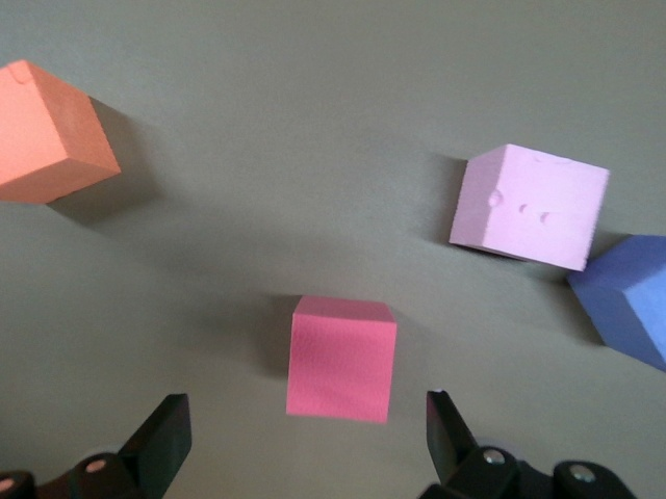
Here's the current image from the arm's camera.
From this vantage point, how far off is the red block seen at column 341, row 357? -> 22.6cm
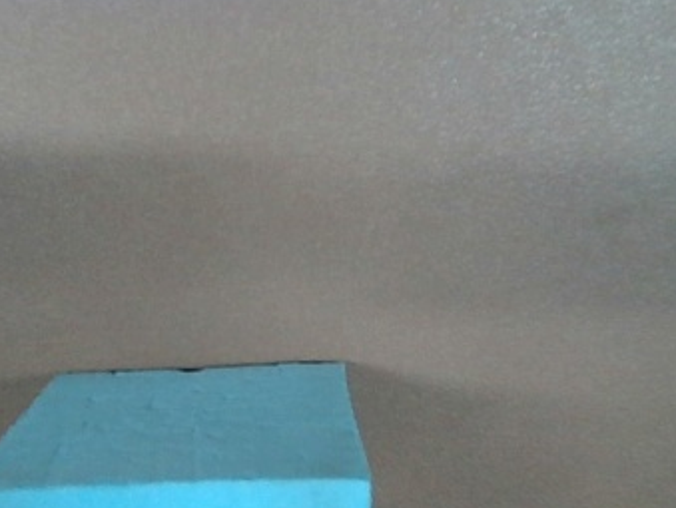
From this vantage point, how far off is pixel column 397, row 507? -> 17.3cm
